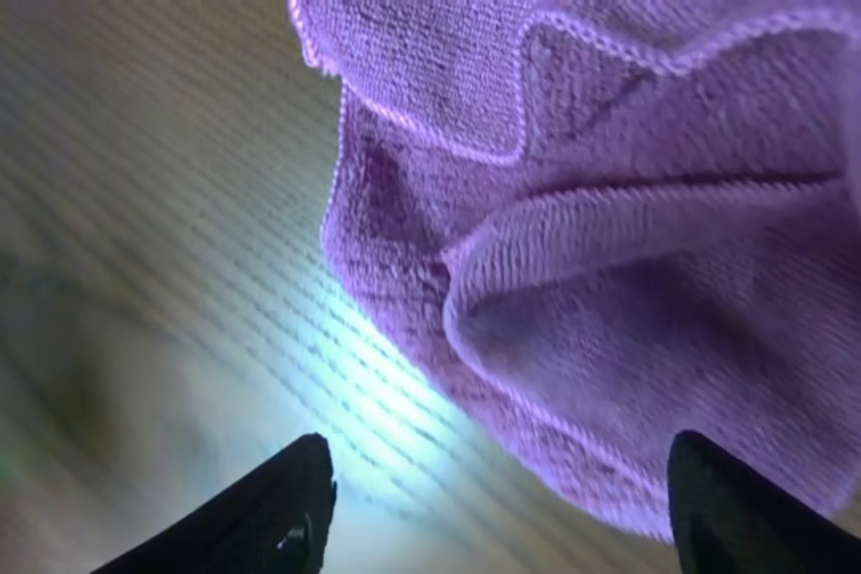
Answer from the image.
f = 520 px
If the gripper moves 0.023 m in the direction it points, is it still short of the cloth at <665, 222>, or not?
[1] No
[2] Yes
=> [2] Yes
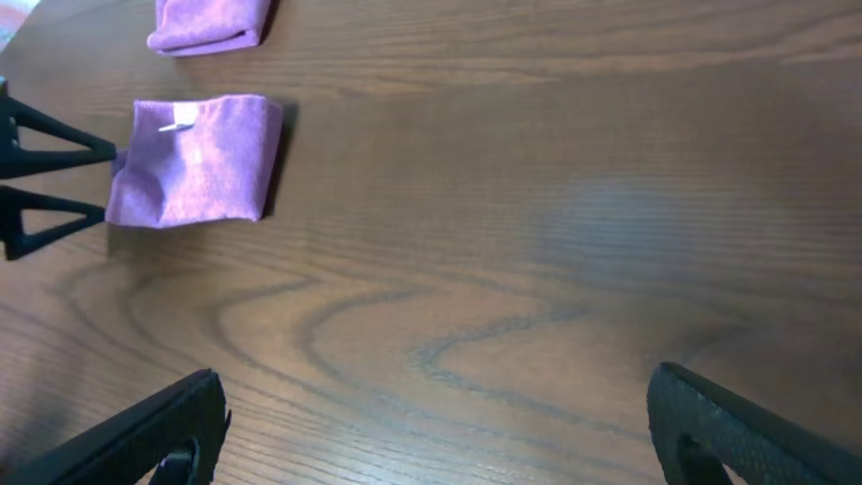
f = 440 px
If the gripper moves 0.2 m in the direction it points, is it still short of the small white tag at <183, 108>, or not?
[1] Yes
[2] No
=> [1] Yes
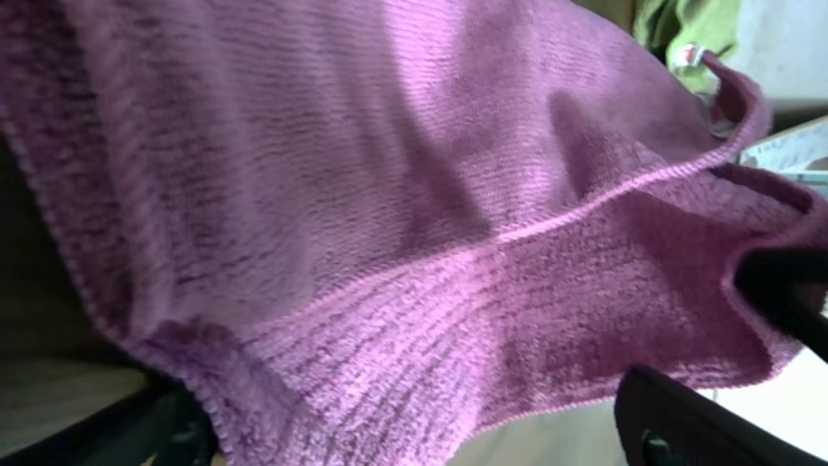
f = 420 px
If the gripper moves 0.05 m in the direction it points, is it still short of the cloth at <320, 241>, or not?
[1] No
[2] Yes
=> [1] No
